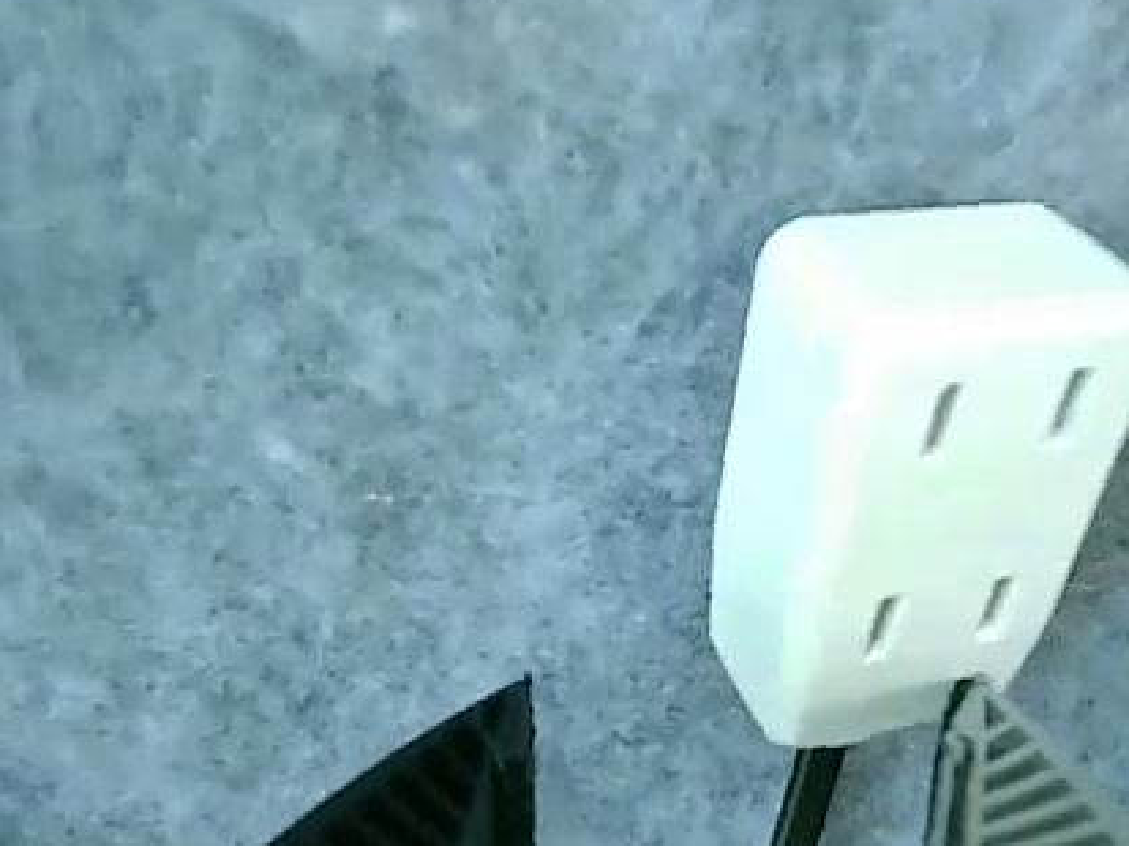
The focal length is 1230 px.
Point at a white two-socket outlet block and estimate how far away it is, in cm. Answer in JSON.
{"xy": [944, 358], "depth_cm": 9.4}
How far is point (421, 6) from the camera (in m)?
0.095
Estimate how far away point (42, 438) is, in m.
0.117
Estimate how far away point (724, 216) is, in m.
0.106
